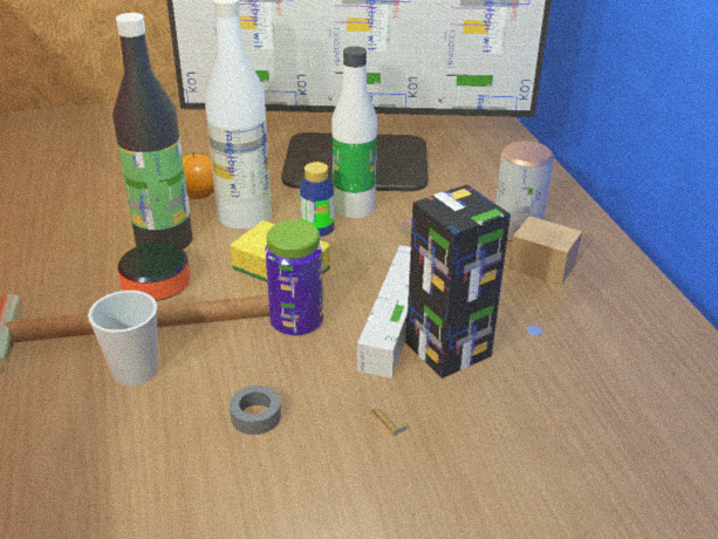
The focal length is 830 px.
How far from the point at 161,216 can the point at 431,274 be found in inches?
15.35

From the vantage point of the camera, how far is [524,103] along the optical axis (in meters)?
1.214

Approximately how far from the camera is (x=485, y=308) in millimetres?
869

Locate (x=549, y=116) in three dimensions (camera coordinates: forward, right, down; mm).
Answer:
(1495, 345, -276)

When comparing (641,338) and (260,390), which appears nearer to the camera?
(260,390)

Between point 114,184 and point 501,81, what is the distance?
1.937ft

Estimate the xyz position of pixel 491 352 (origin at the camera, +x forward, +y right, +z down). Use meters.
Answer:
(0.916, 0.147, 0.092)

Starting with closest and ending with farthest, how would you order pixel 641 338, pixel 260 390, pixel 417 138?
pixel 260 390
pixel 641 338
pixel 417 138

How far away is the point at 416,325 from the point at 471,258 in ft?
0.405

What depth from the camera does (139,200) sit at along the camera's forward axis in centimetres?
103.3

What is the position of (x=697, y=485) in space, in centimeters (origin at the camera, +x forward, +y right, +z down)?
(77.6, 31.7, 20.3)

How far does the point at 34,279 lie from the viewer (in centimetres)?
103.3

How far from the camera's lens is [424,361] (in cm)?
91.2

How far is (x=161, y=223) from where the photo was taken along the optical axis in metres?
1.051

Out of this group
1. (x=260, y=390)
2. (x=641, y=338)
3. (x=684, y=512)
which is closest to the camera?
(x=684, y=512)

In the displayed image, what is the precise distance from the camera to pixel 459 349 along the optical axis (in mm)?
881

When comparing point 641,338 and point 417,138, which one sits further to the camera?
point 417,138

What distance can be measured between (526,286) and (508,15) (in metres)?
0.387

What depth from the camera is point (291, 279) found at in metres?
0.894

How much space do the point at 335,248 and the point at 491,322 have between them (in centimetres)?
28.2

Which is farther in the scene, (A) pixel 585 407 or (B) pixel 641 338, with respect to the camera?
(B) pixel 641 338

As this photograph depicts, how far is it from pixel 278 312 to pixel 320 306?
49 millimetres

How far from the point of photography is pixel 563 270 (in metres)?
1.015
